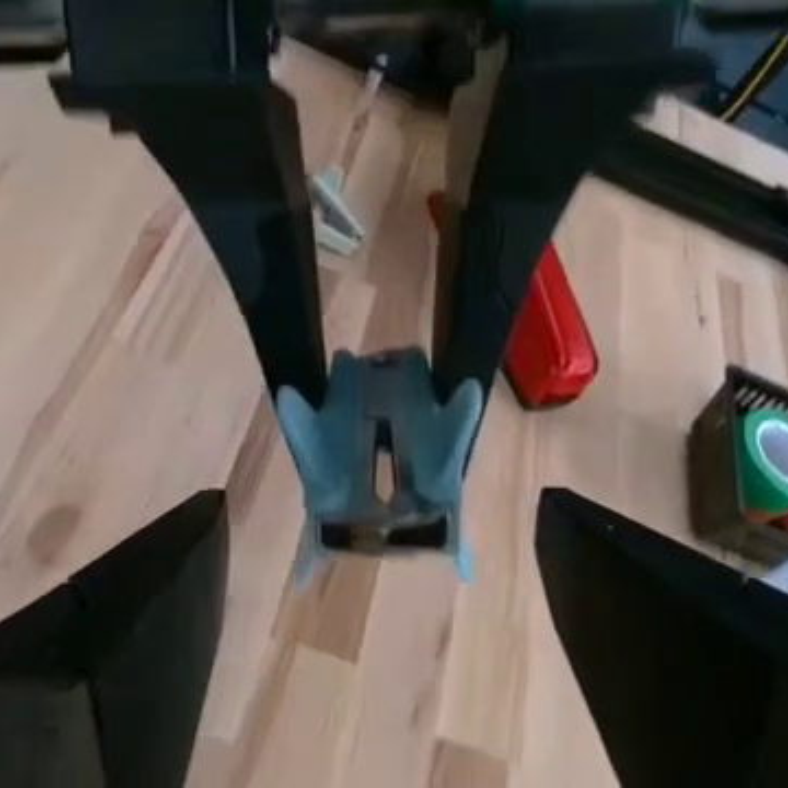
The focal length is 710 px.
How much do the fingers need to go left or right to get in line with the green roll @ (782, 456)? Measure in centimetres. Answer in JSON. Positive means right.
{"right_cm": 26}
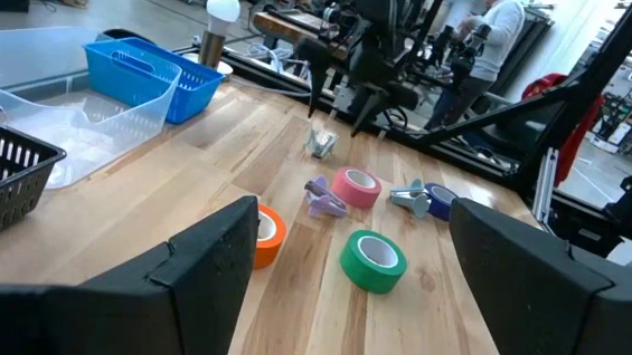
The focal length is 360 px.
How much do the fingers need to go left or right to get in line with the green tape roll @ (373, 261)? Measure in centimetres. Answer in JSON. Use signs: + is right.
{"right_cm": 4}
